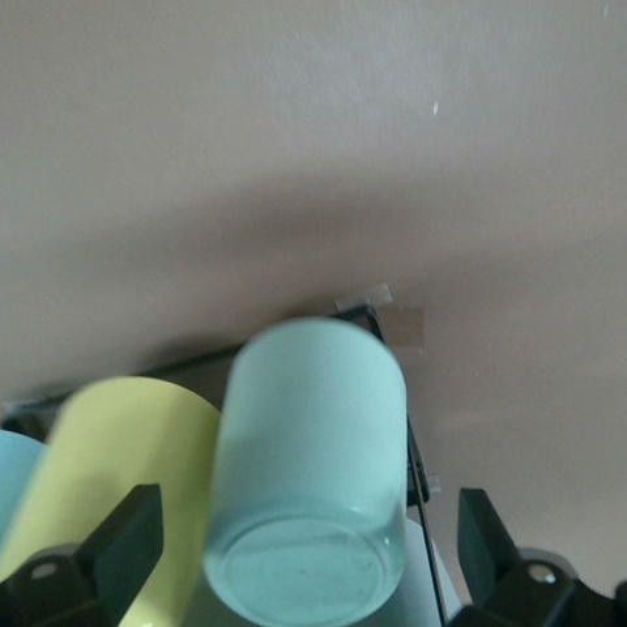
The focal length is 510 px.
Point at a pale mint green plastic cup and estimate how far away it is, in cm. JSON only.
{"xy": [306, 470], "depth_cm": 14.9}
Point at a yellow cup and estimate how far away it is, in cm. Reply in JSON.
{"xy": [110, 483], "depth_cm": 17.4}
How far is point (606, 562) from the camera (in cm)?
34.8
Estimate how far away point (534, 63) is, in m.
0.244
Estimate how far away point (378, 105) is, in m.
0.249
